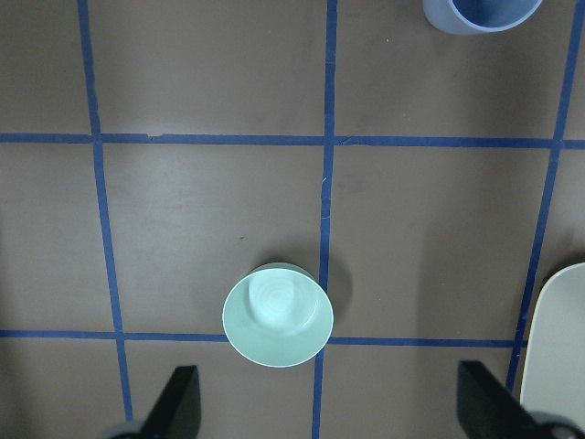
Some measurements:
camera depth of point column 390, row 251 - 0.47 metres
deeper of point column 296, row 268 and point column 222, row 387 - point column 222, row 387
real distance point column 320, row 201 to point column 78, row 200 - 0.26 metres
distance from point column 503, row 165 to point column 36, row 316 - 0.55 metres
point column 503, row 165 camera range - 0.44 metres
